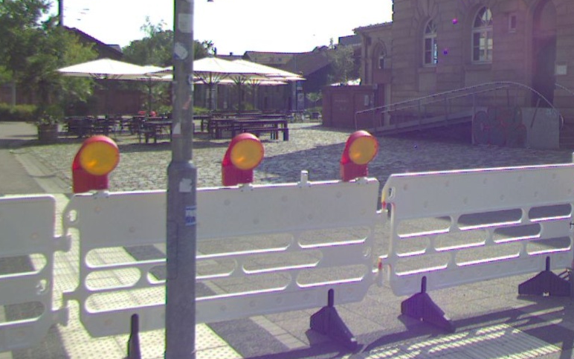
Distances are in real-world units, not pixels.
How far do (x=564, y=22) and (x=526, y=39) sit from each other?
1810mm

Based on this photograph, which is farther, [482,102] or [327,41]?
[327,41]

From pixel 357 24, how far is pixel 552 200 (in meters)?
39.5

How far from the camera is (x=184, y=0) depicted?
4058 millimetres

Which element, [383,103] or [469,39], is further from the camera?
[383,103]

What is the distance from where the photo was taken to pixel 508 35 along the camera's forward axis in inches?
899

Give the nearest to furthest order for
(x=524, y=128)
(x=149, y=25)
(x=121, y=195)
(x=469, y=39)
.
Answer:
(x=121, y=195)
(x=524, y=128)
(x=469, y=39)
(x=149, y=25)

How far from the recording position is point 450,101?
1027 inches

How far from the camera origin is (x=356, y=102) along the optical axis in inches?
1359

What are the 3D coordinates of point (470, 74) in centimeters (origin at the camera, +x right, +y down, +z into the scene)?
(645, -353, 2520)

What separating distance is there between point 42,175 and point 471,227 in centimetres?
1120

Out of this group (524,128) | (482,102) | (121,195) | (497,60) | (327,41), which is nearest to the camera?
(121,195)

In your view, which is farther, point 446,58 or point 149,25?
point 149,25

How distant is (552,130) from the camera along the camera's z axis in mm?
18854

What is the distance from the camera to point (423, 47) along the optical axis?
28.3m

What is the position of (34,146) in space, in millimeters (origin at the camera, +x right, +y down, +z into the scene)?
(-8154, -1157, 26411)

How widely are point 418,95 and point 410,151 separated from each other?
30.8 ft

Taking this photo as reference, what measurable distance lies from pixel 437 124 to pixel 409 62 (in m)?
3.68

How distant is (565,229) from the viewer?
8.43 m

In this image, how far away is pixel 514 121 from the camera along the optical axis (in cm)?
2030

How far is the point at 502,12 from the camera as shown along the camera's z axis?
912 inches

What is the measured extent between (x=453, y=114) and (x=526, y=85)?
2503mm

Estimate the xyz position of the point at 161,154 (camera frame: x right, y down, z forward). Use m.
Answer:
(-3.32, -0.70, 21.31)
